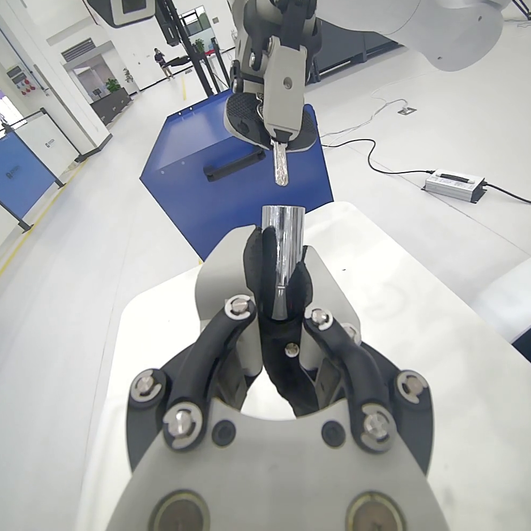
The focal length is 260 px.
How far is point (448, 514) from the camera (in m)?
0.220
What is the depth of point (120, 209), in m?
2.692
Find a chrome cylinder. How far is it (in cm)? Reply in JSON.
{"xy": [286, 220], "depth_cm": 10.9}
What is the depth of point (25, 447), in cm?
107.8
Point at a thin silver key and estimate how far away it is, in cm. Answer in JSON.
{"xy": [279, 147], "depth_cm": 14.4}
